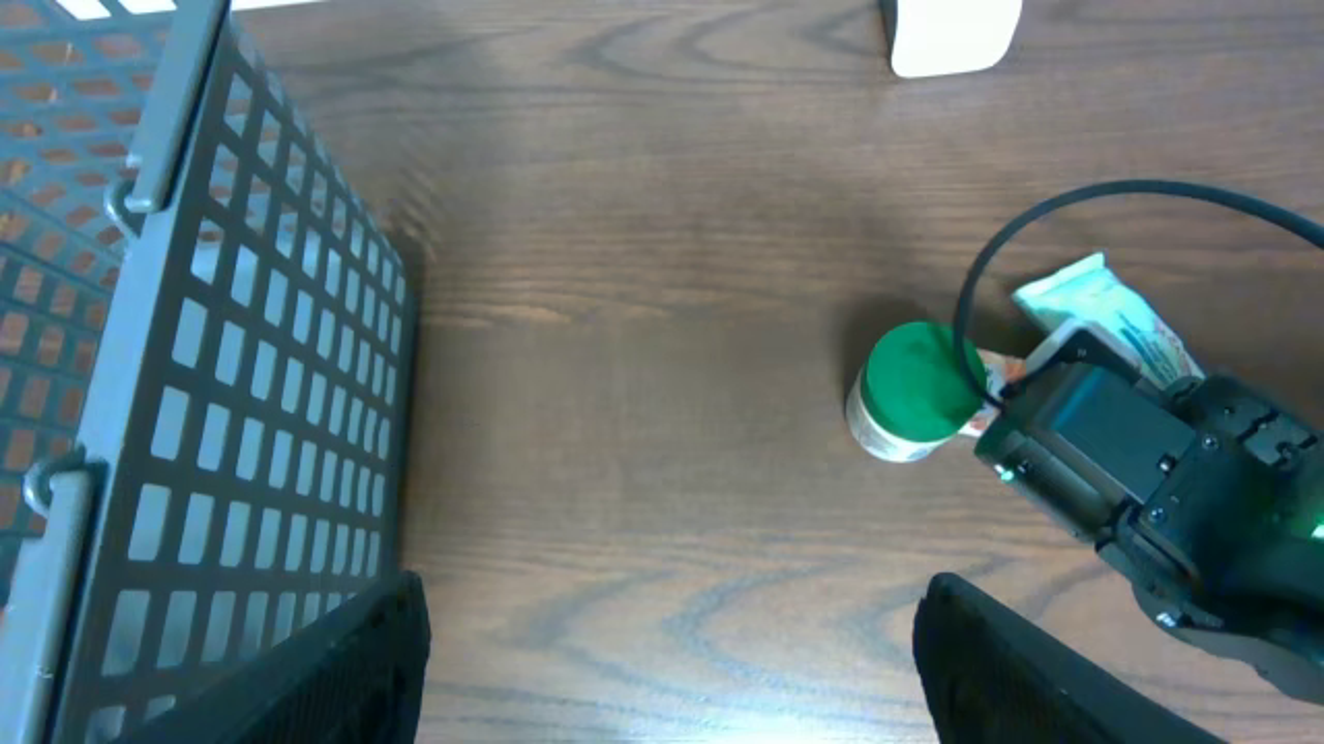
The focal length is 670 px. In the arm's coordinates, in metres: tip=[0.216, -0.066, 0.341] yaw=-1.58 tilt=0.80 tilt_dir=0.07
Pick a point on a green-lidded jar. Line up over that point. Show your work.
Green-lidded jar: pixel (913, 404)
Going straight down, the gripper lands at: (708, 613)
Offset right in the image ≈ 0.115 m
Offset up in the image ≈ 0.108 m
Image right, in the arm's axes = (cos(yaw), sin(yaw)) = (cos(-1.58), sin(-1.58)) = (-0.009, -1.000)
Image up, in the arm's axes = (-sin(yaw), cos(yaw)) = (1.000, -0.009)
Move = offset right × image right + offset up × image up = 0.115 × (-0.009, -1.000) + 0.108 × (1.000, -0.009) = (0.107, -0.116) m
Target = tip + move = (0.216, -0.066) + (0.107, -0.116) = (0.323, -0.182) m
Length of the move = √(0.107² + (-0.116)²) = 0.158 m
Lined up already (within 0.02 m)? 0.158 ≥ 0.02, so no
